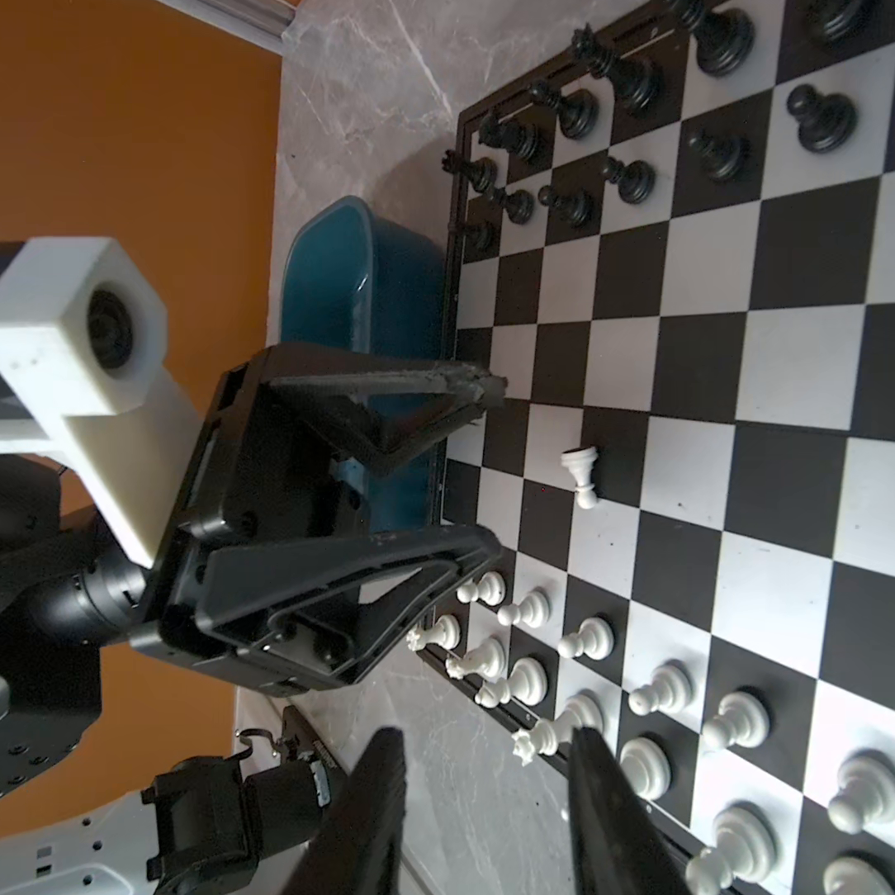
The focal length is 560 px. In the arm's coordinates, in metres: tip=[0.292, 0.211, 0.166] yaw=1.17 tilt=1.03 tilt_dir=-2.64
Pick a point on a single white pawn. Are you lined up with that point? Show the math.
Single white pawn: pixel (582, 475)
Where the gripper would land if it went straight down: (811, 631)
Gap right in the picture ≈ -0.090 m
Gap up in the picture ≈ 0.048 m
Picture right, in the arm's axes = (cos(yaw), sin(yaw)) = (cos(1.17), sin(1.17)) = (0.390, 0.921)
Picture up, in the arm's axes = (-sin(yaw), cos(yaw)) = (-0.921, 0.390)
Move = gap right × picture right + gap up × picture up = -0.090 × (0.390, 0.921) + 0.048 × (-0.921, 0.390) = (-0.079, -0.064) m
New position = tip + move = (0.292, 0.211) + (-0.079, -0.064) = (0.213, 0.147) m
Length of the move = √((-0.079)² + (-0.064)²) = 0.102 m
Lined up (within 0.02 m)? 0.102 ≥ 0.02, so no
